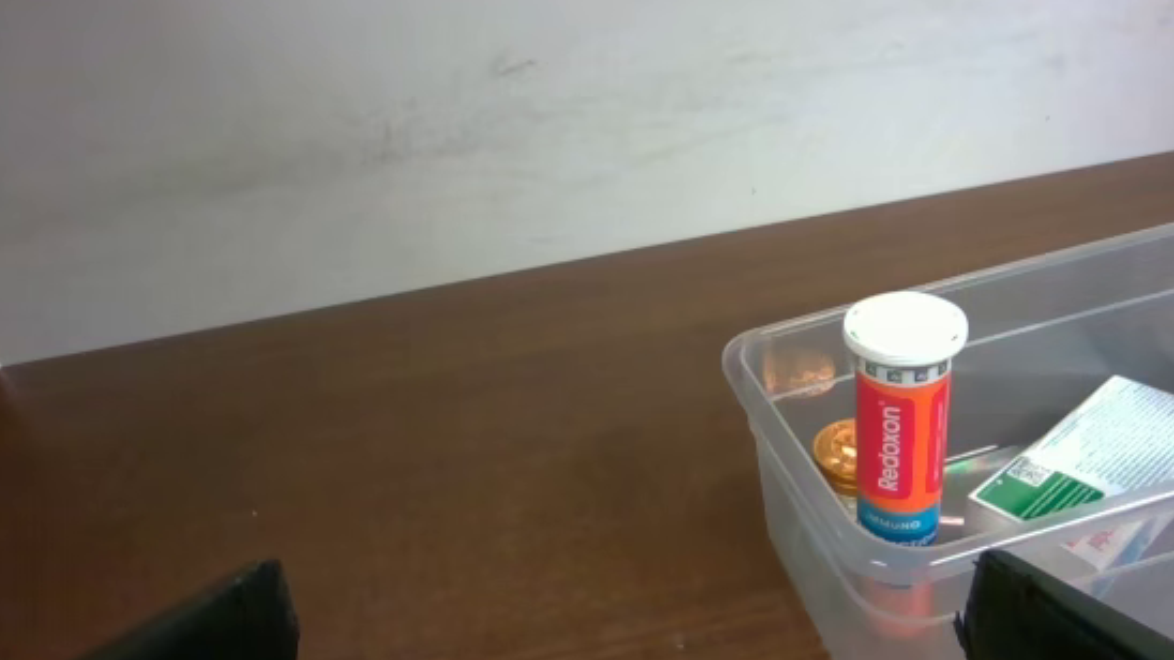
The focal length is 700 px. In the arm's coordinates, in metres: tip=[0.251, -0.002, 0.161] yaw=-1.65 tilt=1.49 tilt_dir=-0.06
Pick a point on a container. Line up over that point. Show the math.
Container: at (1127, 305)
Going straight down, the gripper lands: below the image
Gap right in the image ≈ 0.211 m
Gap up in the image ≈ 0.216 m
Image right, in the arm's axes = (cos(yaw), sin(yaw)) = (cos(-1.65), sin(-1.65)) = (-0.079, -0.997)
Image up, in the arm's axes = (-sin(yaw), cos(yaw)) = (0.997, -0.079)
Move = gap right × image right + gap up × image up = 0.211 × (-0.079, -0.997) + 0.216 × (0.997, -0.079) = (0.199, -0.227) m
New position = tip + move = (0.251, -0.002) + (0.199, -0.227) = (0.450, -0.229) m
Length of the move = √(0.199² + (-0.227)²) = 0.302 m
Already lined up (within 0.02 m)? 0.302 ≥ 0.02, so no
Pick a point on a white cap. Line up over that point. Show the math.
White cap: at (902, 326)
Going straight down, the gripper lands: below the image
Gap right in the image ≈ 0.075 m
Gap up in the image ≈ 0.116 m
Image right, in the arm's axes = (cos(yaw), sin(yaw)) = (cos(-1.65), sin(-1.65)) = (-0.079, -0.997)
Image up, in the arm's axes = (-sin(yaw), cos(yaw)) = (0.997, -0.079)
Move = gap right × image right + gap up × image up = 0.075 × (-0.079, -0.997) + 0.116 × (0.997, -0.079) = (0.110, -0.084) m
New position = tip + move = (0.251, -0.002) + (0.110, -0.084) = (0.361, -0.086) m
Length of the move = √(0.110² + (-0.084)²) = 0.138 m
Already lined up (within 0.02 m)? 0.138 ≥ 0.02, so no
